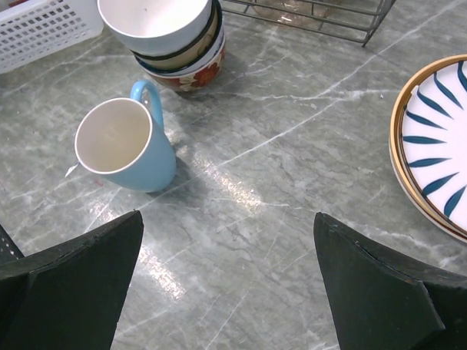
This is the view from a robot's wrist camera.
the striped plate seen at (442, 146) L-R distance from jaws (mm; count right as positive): 208
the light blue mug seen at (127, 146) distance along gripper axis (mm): 178
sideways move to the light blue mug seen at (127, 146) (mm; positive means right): -125
